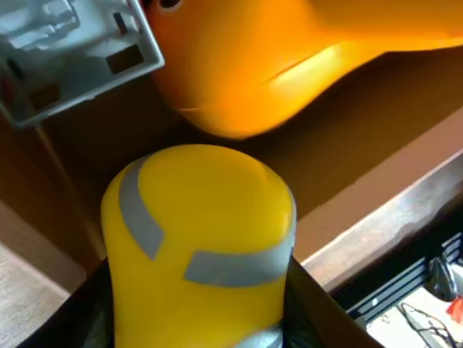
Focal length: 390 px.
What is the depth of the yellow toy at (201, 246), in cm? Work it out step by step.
True span ≈ 3.9 cm
Edge pixels: (107, 246), (292, 246)
Apparent span = 292 - 107 = 185 px
Depth = focal length × true span / apparent span = 390 × 3.9 / 185 = 8.2 cm
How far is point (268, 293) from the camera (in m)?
0.077
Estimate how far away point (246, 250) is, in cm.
7.8
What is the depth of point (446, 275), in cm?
37.2
